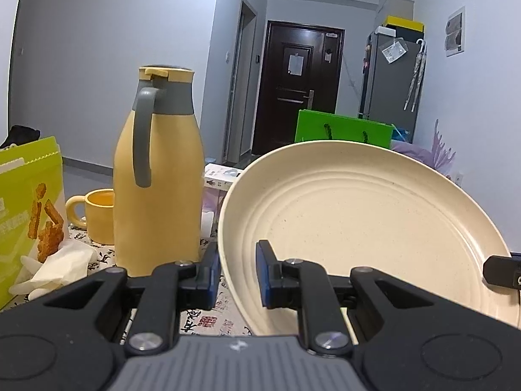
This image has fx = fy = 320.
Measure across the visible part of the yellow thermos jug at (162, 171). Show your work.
Real size: about 13.4 cm
Edge pixels: (113, 171), (203, 171)
Apparent size = 203 - 113 = 90 px
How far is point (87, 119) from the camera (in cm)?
316.4
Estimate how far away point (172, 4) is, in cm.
268.8
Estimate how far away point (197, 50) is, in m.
2.74
